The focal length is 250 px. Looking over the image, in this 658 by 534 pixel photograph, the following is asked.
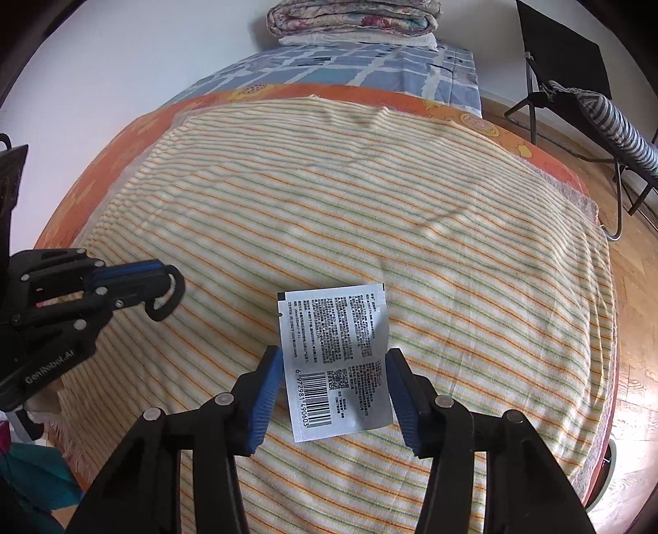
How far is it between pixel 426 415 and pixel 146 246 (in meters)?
0.241

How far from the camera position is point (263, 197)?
18.9 cm

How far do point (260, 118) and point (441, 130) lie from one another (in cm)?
21.3

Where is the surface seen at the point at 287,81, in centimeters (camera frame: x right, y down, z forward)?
(-9.7, -45.6, 42.2)

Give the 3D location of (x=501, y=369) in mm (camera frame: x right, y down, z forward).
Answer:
(102, 49, 120)

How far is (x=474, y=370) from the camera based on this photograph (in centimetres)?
12.3

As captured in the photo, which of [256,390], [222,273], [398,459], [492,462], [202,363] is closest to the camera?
[492,462]

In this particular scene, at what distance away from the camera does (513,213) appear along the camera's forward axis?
16.6 cm

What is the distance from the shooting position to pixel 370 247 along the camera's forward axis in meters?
0.161

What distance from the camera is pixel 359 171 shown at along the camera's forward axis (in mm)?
192

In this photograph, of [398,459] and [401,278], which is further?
[401,278]

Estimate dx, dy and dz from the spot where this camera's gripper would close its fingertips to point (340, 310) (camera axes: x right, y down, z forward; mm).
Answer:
(4, -24, 4)

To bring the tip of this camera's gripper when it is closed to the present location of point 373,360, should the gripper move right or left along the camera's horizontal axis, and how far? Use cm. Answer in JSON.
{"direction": "right", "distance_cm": 2.1}

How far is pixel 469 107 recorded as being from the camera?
0.305 metres

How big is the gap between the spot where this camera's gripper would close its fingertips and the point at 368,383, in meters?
0.024

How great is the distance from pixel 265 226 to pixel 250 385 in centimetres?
12.1

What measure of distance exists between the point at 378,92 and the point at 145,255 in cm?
38.2

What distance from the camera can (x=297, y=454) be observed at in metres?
0.112

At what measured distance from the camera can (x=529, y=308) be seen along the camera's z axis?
0.133m

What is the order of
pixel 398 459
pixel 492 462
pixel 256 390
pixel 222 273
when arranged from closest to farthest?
pixel 492 462
pixel 256 390
pixel 398 459
pixel 222 273

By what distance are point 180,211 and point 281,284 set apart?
0.436 feet

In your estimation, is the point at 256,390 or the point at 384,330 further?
the point at 384,330

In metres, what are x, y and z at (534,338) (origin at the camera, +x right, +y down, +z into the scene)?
(0.135, 0.034, 0.125)

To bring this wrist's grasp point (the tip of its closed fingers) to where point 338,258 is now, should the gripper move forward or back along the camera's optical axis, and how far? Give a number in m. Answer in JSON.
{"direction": "forward", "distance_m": 0.029}

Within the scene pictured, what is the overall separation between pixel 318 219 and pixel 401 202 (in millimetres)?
63

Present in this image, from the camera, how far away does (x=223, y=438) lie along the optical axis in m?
0.059
